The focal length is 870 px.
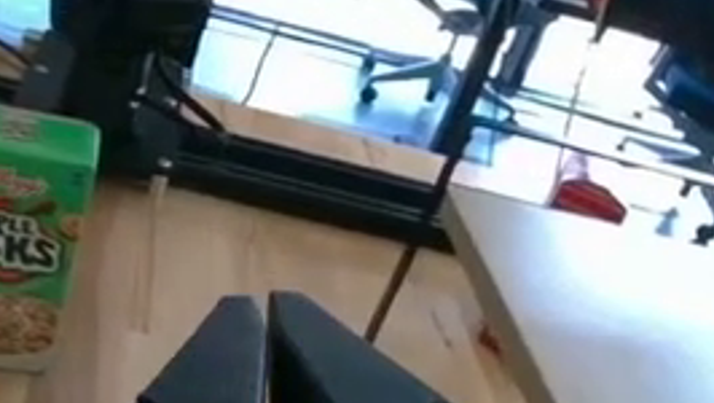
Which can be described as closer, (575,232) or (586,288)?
(586,288)

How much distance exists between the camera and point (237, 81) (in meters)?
2.989

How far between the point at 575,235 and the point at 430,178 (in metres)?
0.378

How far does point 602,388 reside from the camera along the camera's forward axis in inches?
12.15

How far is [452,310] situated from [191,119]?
9.39 inches

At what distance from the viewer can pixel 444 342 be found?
58.2 cm

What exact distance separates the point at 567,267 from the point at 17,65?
19.51 inches

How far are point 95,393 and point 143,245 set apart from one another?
145 mm

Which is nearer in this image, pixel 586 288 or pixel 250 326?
pixel 250 326

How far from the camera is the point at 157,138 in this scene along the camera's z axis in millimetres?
612

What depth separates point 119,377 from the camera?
1.433 feet

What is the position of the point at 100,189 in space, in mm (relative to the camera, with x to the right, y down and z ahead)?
(-178, -8, 585)

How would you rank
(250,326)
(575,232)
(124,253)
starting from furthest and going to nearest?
1. (124,253)
2. (575,232)
3. (250,326)

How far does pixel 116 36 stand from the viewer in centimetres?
56.8

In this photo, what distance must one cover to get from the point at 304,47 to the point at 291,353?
11.533 feet

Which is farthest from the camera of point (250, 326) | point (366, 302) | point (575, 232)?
point (366, 302)

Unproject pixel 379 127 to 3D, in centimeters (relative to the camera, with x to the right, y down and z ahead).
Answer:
(6.5, -25.9, 311.0)

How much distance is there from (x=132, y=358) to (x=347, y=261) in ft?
0.685

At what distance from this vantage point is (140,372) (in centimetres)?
44.5

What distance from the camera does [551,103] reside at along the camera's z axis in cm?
356.9

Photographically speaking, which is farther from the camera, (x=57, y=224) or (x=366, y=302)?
(x=366, y=302)

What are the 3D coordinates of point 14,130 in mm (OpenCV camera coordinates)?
(-150, -31, 362)

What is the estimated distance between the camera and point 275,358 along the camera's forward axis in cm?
8.7
